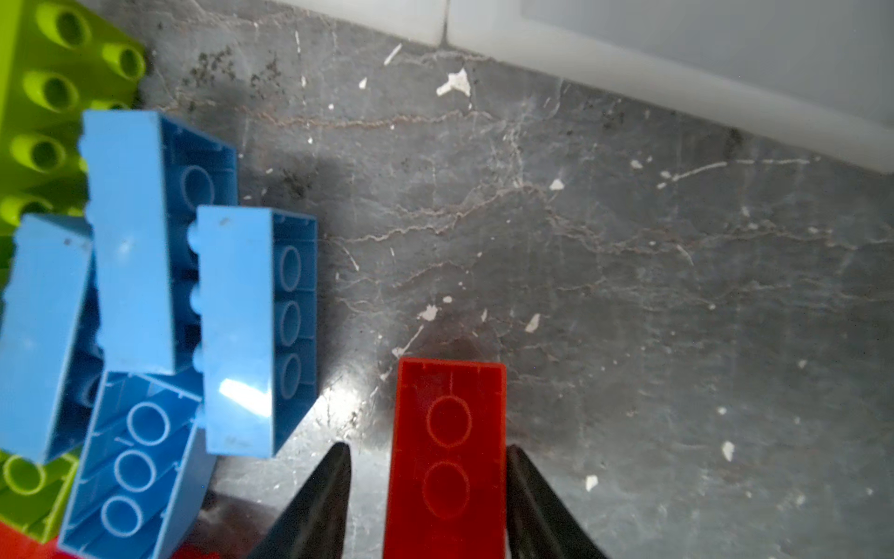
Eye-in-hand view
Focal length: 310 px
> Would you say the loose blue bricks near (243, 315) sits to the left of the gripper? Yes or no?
Yes
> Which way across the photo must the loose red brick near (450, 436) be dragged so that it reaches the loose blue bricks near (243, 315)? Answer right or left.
Left
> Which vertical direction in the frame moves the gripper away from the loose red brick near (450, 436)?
Down
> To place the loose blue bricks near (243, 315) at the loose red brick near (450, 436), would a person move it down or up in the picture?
Down
